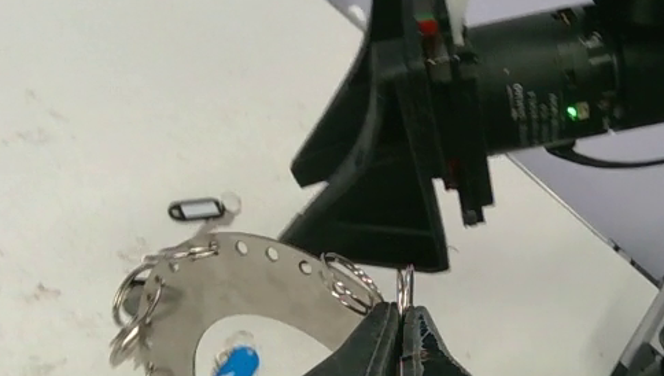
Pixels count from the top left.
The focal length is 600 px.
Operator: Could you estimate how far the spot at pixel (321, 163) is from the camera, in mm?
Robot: around 322 mm
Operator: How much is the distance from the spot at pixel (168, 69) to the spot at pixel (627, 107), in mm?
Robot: around 537 mm
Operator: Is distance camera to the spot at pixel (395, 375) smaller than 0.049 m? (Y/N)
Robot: N
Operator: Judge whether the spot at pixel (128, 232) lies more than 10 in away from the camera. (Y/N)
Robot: Y
